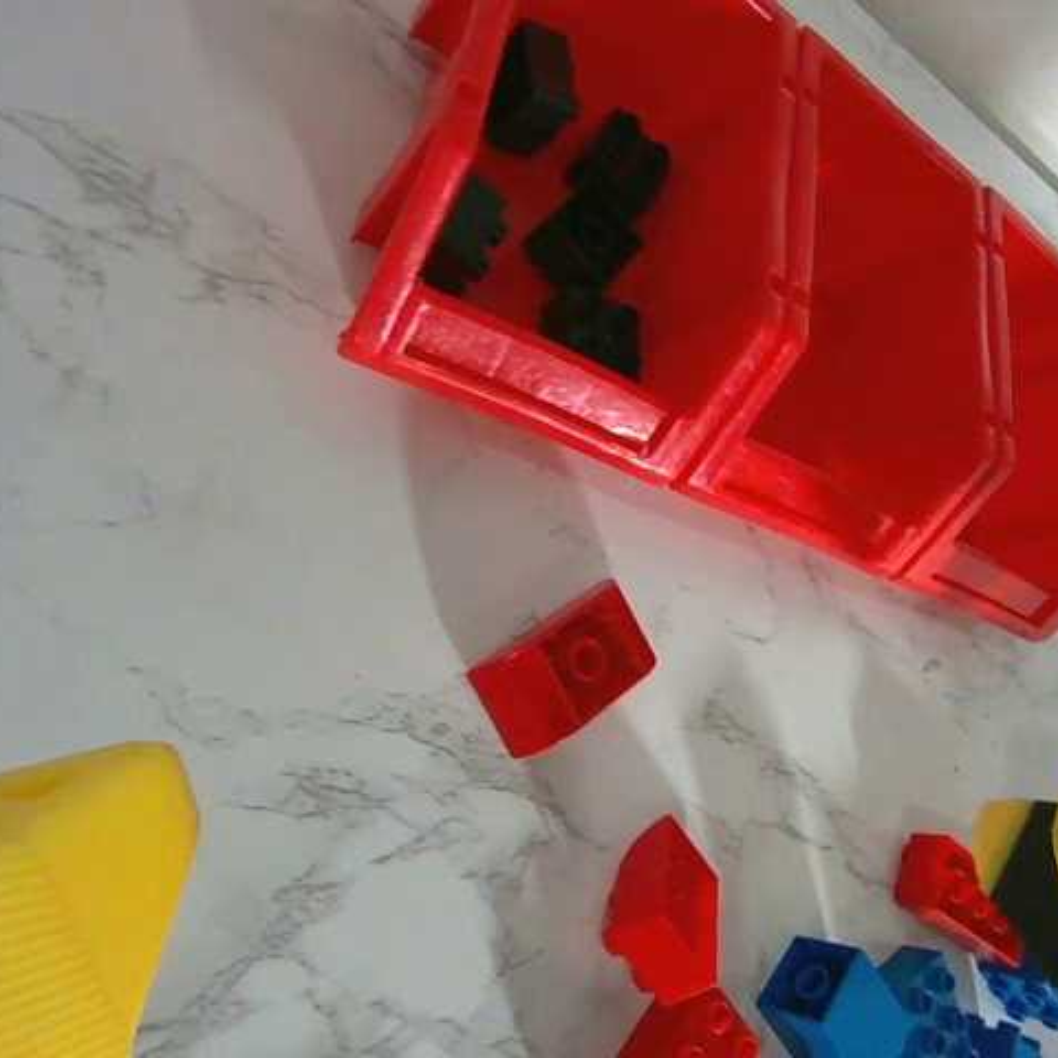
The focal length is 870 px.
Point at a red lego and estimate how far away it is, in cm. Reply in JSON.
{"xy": [660, 920], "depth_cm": 25.6}
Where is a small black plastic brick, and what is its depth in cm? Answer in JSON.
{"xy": [534, 104], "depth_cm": 30.0}
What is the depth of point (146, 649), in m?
0.220
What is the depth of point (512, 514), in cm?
29.4
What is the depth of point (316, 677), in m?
0.244
